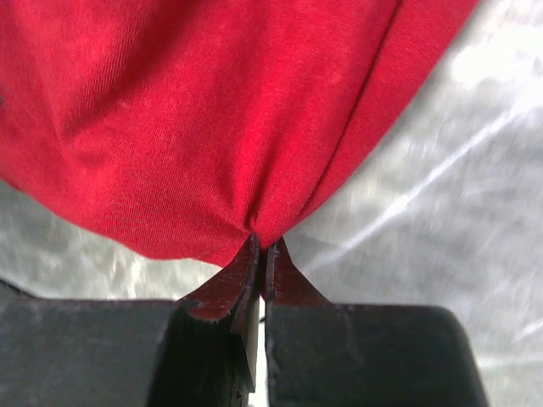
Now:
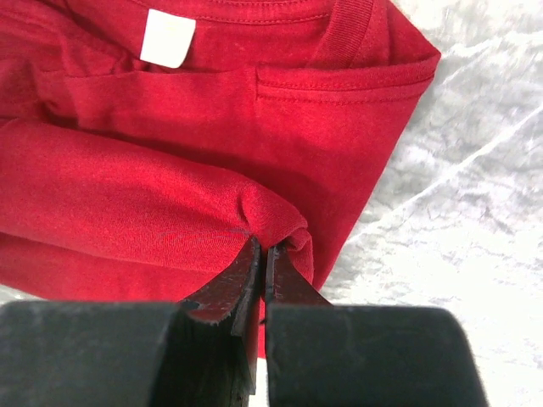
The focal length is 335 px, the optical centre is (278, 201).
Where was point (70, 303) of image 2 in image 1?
on the gripper
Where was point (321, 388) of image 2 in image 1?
on the gripper
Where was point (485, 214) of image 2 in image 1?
out of view
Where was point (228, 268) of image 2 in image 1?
on the gripper
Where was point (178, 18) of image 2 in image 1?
out of view
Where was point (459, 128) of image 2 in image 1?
out of view
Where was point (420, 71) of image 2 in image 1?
out of view
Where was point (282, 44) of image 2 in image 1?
out of view
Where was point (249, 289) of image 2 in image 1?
on the gripper
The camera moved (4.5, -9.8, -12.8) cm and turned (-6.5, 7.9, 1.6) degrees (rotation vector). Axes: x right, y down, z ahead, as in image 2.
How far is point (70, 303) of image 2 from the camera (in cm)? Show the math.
Match in image 1: it moves with the camera, so can't triangulate
Depth by eye ≈ 3.5 cm
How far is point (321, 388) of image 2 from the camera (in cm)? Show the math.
Match in image 1: it moves with the camera, so can't triangulate
Depth by eye ≈ 2.9 cm
